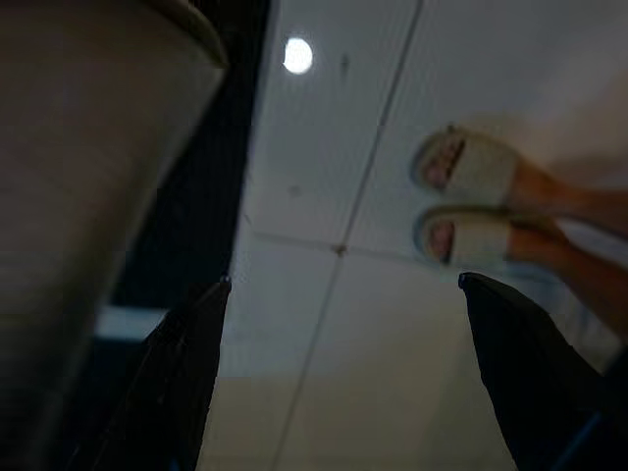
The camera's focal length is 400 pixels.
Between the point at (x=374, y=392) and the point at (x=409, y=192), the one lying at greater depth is the point at (x=374, y=392).
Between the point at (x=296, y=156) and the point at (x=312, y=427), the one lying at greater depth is the point at (x=312, y=427).
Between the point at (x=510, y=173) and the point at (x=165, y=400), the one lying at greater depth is the point at (x=510, y=173).
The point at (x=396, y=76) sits 61.7 cm from the camera.
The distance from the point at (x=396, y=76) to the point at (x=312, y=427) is 73.2 cm.
